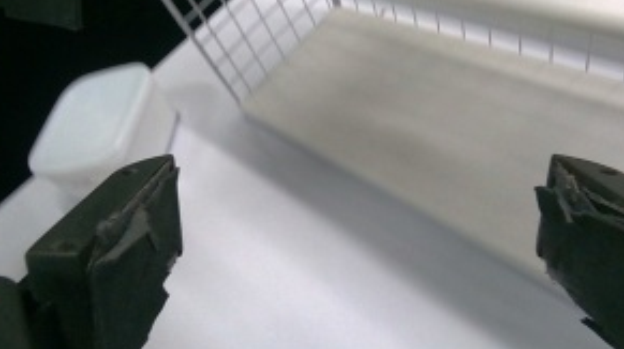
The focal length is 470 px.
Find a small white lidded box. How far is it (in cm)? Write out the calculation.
Location: (95, 123)
Edge pixels: (30, 168), (160, 94)
Span in pixels = sqrt((160 - 30)**2 + (168 - 94)**2) = 150 px
True span ~ 13.4 cm
Depth = focal length * true span / span in pixels = 470 * 13.4 / 150 = 42.0 cm
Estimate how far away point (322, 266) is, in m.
0.332
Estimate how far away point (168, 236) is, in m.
0.089
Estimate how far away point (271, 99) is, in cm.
43.6
